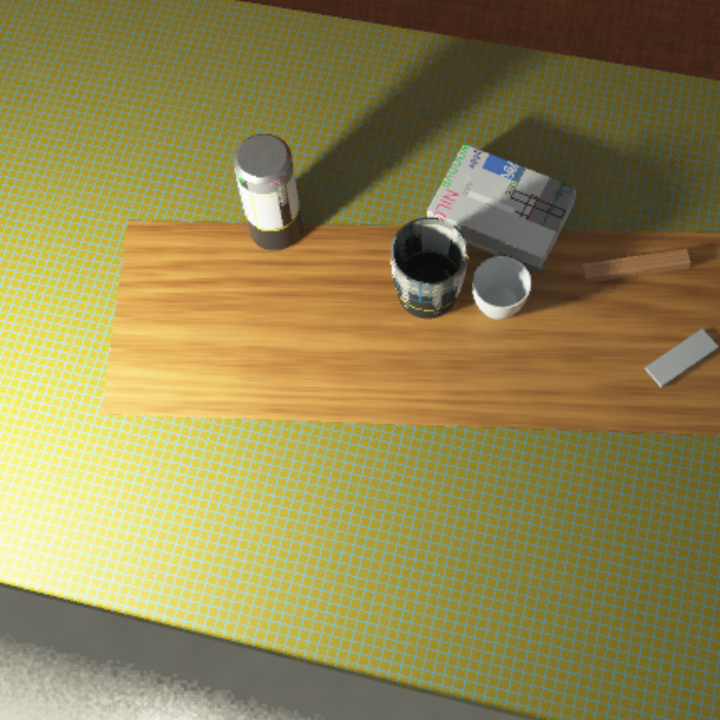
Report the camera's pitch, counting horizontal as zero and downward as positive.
66 degrees

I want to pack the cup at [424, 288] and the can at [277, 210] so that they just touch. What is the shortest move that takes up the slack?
104 millimeters

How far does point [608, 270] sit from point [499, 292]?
105 millimeters

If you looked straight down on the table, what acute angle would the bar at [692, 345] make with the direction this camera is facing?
60 degrees

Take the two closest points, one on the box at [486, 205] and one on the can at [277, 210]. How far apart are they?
123 millimeters

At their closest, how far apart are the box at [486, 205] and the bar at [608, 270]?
34 millimeters

